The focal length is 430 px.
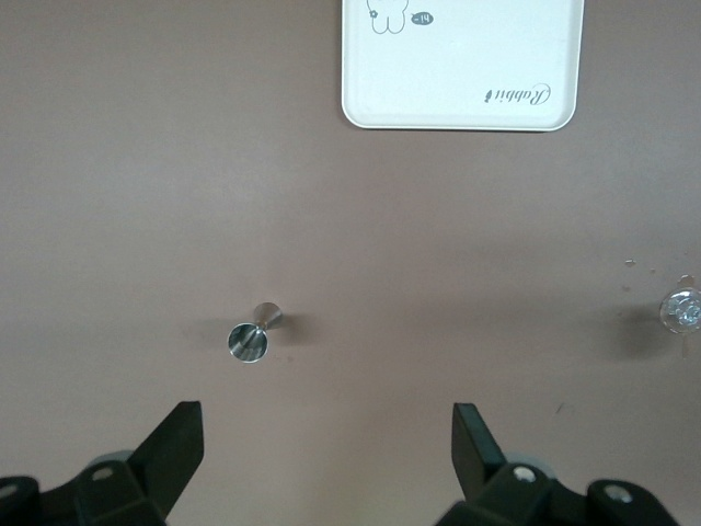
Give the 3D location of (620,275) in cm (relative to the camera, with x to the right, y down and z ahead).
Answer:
(37.8, 1.1, 59.7)

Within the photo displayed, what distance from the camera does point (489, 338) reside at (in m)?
0.609

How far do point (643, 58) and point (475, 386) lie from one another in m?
0.497

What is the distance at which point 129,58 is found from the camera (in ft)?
1.807

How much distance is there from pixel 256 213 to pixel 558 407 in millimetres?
521

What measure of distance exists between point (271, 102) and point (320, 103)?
6.5 centimetres

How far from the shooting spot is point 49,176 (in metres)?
0.572

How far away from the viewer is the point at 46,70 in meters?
0.552

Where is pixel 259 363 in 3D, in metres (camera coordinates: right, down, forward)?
(-0.137, 0.138, 0.614)

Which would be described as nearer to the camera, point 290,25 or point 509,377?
point 290,25

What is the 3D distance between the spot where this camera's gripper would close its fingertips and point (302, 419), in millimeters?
494

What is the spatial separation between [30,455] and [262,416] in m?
0.356

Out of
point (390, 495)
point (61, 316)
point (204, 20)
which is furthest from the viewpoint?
point (390, 495)

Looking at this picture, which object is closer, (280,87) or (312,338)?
(280,87)

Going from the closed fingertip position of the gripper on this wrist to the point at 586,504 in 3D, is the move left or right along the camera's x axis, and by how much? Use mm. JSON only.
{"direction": "right", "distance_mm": 65}

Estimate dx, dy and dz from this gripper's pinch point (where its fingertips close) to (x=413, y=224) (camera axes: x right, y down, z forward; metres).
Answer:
(0.092, -0.122, 0.421)

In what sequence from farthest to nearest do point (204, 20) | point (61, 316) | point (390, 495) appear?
1. point (390, 495)
2. point (61, 316)
3. point (204, 20)

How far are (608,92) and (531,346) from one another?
361 mm

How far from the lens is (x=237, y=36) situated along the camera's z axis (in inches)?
21.57

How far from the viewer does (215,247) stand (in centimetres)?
58.9

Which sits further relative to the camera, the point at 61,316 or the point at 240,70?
the point at 61,316

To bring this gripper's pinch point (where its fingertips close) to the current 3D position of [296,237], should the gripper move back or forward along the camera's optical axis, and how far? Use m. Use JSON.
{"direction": "forward", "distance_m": 0.424}

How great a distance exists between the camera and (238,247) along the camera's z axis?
589 mm

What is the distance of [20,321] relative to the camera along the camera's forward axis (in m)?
0.601

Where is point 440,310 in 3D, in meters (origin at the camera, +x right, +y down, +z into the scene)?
(0.123, 0.061, 0.603)

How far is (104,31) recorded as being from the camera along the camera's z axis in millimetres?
546

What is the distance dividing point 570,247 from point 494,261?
0.108 m
